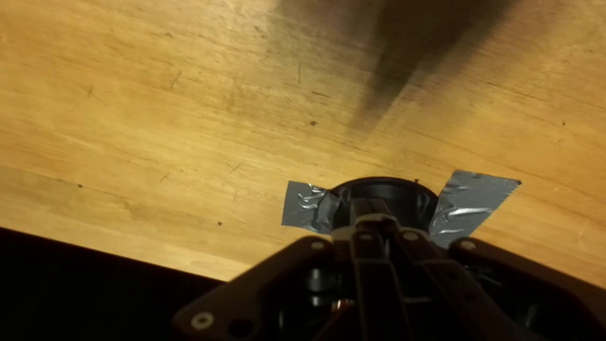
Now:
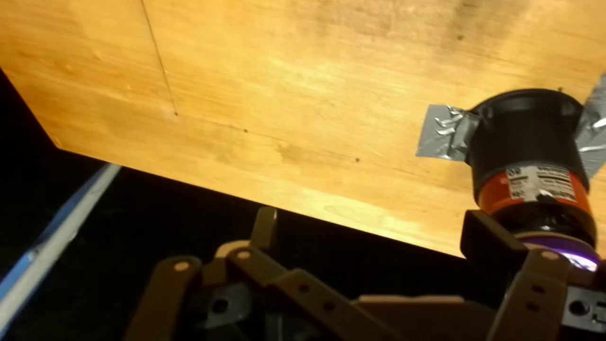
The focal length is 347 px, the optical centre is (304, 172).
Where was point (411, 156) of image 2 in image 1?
[277, 224]
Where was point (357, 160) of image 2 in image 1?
[219, 223]
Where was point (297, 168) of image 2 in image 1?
[152, 226]
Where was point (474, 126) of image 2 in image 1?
[335, 206]
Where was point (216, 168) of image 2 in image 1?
[51, 219]
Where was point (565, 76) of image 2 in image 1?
[420, 170]
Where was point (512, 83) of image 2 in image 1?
[370, 170]
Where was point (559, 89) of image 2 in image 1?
[416, 180]
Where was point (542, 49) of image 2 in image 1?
[396, 144]
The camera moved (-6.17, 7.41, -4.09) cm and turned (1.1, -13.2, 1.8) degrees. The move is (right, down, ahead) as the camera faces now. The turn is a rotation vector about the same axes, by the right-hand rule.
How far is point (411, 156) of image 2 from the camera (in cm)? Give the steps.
Same point in image 1: (277, 224)
Lens distortion: small
Without the rotation = (277, 224) rotated by (-1.1, 13.2, -1.8) degrees = (359, 231)
Parallax in y = 231 - 156 = 75 px
Pixels from centre = 231 - 172 = 59 px
Depth = (focal length * move down - pixels from centre * move ahead) / parallax = (347 * 7.41 - 59 * (-4.09)) / 75 = (2571.27 - (-241.31)) / 75 = 2812.58 / 75 = 37.5 cm
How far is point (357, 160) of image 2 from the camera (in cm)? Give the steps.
Same point in image 1: (219, 223)
Lens distortion: small
Without the rotation = (219, 223) rotated by (-1.1, 13.2, -1.8) degrees = (302, 230)
Parallax in y = 230 - 160 = 70 px
Pixels from centre = 230 - 172 = 58 px
Depth = (focal length * move down - pixels from centre * move ahead) / parallax = (347 * 7.41 - 58 * (-4.09)) / 70 = (2571.27 - (-237.22)) / 70 = 2808.49 / 70 = 40.1 cm
